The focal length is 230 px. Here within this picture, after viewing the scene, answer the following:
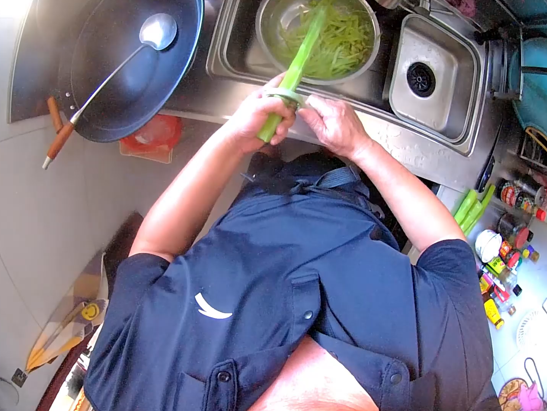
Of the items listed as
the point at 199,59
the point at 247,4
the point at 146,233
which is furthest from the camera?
the point at 247,4

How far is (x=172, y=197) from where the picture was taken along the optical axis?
0.326m

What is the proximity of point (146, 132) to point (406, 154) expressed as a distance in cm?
71.3

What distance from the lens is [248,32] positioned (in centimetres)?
56.6

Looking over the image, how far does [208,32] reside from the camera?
417mm

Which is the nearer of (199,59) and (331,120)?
(331,120)

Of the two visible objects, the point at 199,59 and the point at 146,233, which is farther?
the point at 199,59

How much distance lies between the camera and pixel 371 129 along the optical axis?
0.483m

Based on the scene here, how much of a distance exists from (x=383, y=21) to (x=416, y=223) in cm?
56.2

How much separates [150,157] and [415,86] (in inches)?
34.45

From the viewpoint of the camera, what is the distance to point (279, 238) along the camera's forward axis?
274 mm

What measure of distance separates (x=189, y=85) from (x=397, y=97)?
0.578 metres

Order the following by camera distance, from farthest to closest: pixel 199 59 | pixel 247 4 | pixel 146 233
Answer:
1. pixel 247 4
2. pixel 199 59
3. pixel 146 233

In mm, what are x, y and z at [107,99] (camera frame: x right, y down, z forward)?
(-354, -221, 369)

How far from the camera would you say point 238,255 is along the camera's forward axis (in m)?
0.243

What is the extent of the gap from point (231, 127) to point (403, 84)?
559mm

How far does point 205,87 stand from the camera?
47.3 cm

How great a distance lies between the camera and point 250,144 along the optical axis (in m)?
0.356

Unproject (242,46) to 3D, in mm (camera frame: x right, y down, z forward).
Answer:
(-91, -477, 583)

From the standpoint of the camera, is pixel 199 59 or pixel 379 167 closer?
pixel 379 167

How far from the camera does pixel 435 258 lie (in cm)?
26.3

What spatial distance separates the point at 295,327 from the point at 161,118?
0.630m

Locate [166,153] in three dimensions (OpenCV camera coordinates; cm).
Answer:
(-34.7, -16.6, 68.9)
